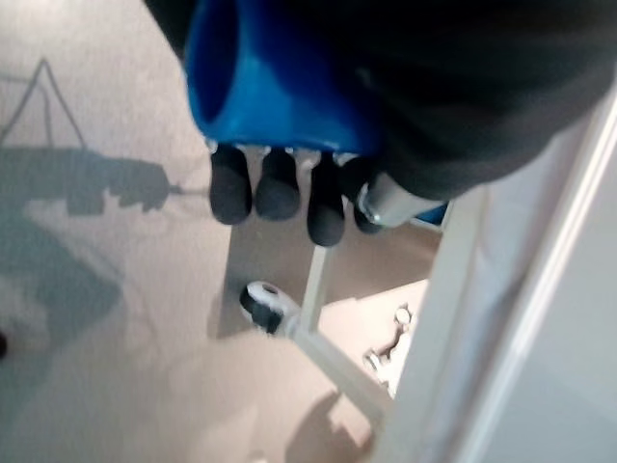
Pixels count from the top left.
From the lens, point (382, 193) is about 9.7 cm away.
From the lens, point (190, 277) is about 62.8 cm away.
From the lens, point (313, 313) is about 58.7 cm away.
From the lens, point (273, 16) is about 6.1 cm away.
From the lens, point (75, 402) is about 56.7 cm away.
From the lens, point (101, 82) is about 42.7 cm away.
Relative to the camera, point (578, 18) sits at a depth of 4.0 cm.
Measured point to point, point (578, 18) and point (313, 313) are 57.1 cm apart.
